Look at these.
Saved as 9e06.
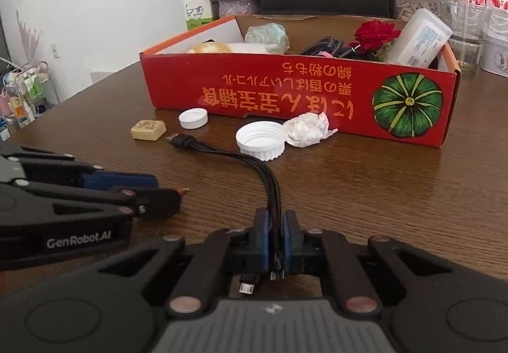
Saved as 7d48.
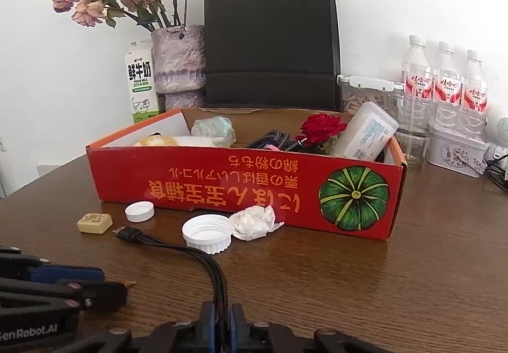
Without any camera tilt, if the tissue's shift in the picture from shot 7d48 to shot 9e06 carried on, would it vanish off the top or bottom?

top

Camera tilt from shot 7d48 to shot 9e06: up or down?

down

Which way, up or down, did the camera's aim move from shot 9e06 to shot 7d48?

up

